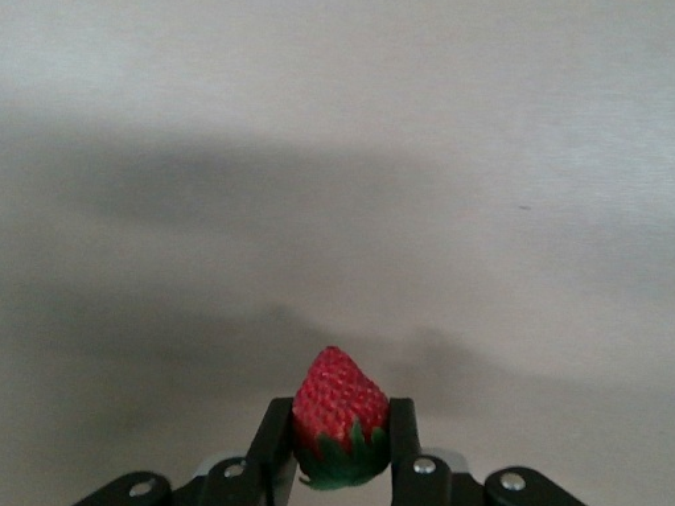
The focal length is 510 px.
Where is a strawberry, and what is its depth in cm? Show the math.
Pixel: (341, 410)
Edge pixels: (340, 350), (340, 486)
Span in the image = 486 - 350 = 136 px
True span: about 3.9 cm
Depth = focal length * true span / span in the image = 510 * 3.9 / 136 = 14.6 cm
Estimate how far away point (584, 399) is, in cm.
20.2
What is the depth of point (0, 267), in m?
0.223
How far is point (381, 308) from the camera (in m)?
0.206
